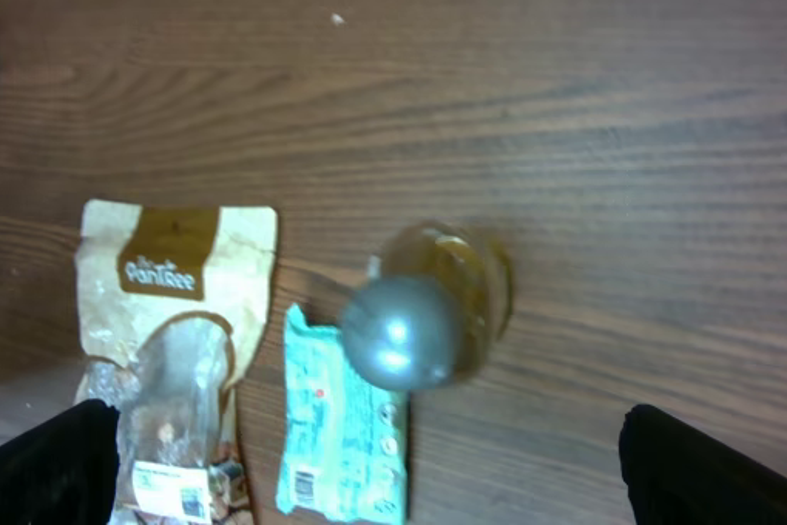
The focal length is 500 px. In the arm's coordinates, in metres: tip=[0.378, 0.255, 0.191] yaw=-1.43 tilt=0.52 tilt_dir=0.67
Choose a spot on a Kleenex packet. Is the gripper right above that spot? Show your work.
Kleenex packet: pixel (343, 470)
Going straight down, the gripper lands at: (417, 384)
Gap right in the image ≈ -0.073 m
Gap up in the image ≈ -0.091 m
Image right, in the arm's axes = (cos(yaw), sin(yaw)) = (cos(-1.43), sin(-1.43)) = (0.140, -0.990)
Image up, in the arm's axes = (-sin(yaw), cos(yaw)) = (0.990, 0.140)
Move = gap right × image right + gap up × image up = -0.073 × (0.140, -0.990) + (-0.091) × (0.990, 0.140) = (-0.100, 0.060) m
Target = tip + move = (0.378, 0.255) + (-0.100, 0.060) = (0.278, 0.315) m
Distance to move = √((-0.100)² + 0.060²) = 0.117 m
Lined up (within 0.02 m)? 0.117 ≥ 0.02, so no
